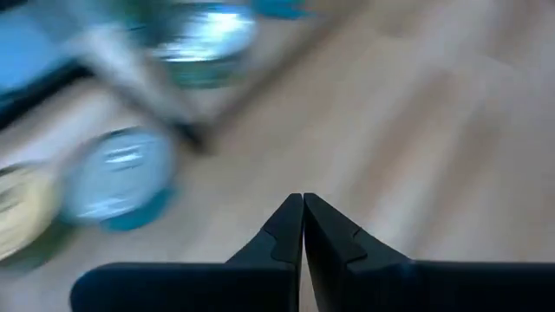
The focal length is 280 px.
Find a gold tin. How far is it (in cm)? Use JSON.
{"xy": [17, 216], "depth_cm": 21.5}
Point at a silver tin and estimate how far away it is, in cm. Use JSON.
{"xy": [117, 173], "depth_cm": 23.1}
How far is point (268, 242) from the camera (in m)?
0.067
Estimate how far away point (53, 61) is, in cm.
32.6
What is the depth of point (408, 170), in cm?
25.7
